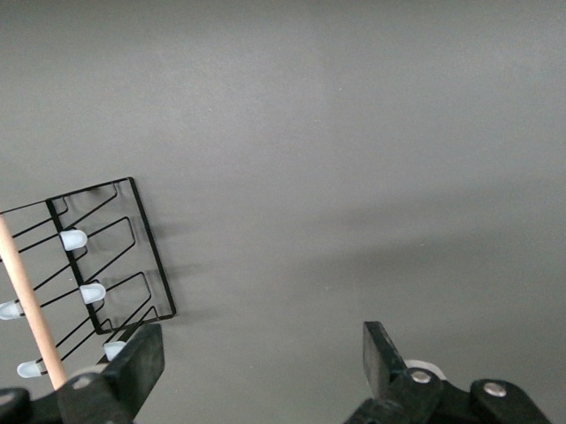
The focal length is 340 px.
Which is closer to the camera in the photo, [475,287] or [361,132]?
[361,132]

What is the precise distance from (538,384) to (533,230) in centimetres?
26.7

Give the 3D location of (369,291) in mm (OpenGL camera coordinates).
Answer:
(130, -117, -532)

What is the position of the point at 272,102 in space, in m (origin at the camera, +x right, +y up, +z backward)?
(-0.018, 0.157, -0.476)

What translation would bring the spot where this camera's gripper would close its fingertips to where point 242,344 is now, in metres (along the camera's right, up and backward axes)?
(-0.059, -0.145, -0.388)

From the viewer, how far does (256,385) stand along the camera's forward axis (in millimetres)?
568

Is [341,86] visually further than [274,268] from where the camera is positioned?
No

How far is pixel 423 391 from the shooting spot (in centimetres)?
9.8

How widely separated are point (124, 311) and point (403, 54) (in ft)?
1.85

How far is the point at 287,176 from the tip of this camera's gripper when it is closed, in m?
0.35

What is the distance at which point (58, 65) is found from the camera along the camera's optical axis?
0.47 meters

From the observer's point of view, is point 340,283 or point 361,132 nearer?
point 361,132

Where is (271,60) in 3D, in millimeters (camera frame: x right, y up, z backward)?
(-19, 212, -465)

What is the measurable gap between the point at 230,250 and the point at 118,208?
17.8 cm

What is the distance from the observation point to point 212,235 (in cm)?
51.5

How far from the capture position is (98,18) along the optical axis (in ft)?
1.49

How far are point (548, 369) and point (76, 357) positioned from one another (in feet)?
2.54

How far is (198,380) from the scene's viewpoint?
1.859ft

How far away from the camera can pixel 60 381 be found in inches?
11.89

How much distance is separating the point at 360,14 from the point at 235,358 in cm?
54.3

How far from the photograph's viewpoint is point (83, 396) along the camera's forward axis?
99 mm

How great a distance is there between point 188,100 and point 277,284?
0.983 ft

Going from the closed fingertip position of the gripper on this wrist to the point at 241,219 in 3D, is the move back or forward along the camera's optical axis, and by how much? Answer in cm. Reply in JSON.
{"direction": "forward", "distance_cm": 34.6}

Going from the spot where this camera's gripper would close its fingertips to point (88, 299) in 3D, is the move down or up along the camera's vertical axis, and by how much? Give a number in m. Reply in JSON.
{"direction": "down", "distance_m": 0.054}

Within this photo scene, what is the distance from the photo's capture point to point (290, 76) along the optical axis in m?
0.47
